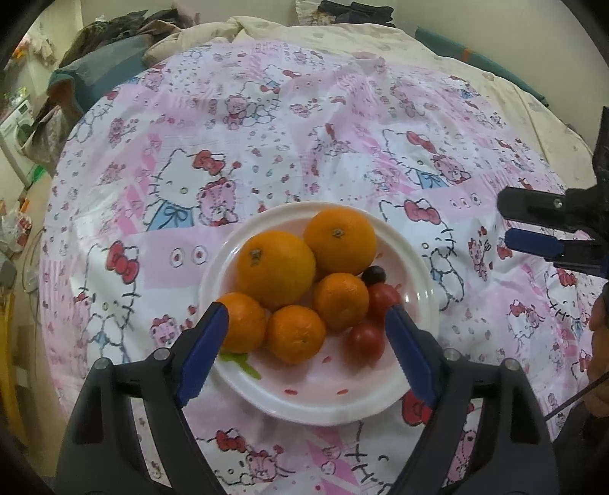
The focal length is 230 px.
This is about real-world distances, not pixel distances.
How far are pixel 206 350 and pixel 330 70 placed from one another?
1.623 feet

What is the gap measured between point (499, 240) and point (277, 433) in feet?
1.092

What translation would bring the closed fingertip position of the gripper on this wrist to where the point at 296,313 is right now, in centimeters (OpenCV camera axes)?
(-0.6, 1.3, 2.6)

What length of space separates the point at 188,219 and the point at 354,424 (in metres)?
0.239

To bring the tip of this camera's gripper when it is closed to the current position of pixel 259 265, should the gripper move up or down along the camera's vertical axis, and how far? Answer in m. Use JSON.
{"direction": "up", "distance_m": 0.020}

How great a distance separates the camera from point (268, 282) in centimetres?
15.9

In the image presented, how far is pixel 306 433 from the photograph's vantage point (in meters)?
0.135

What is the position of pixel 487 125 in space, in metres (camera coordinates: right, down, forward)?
(0.485, -0.319, 0.427)

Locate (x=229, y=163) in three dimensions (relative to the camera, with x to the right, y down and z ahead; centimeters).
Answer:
(-9.1, -9.7, 26.0)

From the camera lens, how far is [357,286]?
0.556ft

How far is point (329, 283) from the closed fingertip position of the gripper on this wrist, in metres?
0.046

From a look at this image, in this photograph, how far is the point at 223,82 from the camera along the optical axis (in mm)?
341

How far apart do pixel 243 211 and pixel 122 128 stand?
0.927 ft

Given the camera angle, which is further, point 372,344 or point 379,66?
point 379,66

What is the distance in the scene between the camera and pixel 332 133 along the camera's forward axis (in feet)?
0.985

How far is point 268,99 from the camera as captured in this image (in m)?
0.338

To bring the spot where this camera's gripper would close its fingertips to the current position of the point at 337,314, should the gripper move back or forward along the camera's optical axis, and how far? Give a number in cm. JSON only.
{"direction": "forward", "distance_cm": 3.6}

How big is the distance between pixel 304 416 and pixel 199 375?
0.090 meters

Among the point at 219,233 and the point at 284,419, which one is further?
the point at 219,233

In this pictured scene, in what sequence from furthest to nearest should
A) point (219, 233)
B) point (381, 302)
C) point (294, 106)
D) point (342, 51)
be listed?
point (342, 51) > point (294, 106) > point (219, 233) > point (381, 302)

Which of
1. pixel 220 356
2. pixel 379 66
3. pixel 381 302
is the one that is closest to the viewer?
pixel 220 356

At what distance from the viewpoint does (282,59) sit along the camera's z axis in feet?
1.485

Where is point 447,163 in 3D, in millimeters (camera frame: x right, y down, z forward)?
(213, -122, 292)

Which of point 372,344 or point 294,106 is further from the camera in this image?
point 294,106

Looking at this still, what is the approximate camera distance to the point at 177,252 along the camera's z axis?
193mm

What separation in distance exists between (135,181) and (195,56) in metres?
0.418

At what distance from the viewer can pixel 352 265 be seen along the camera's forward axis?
0.183 m
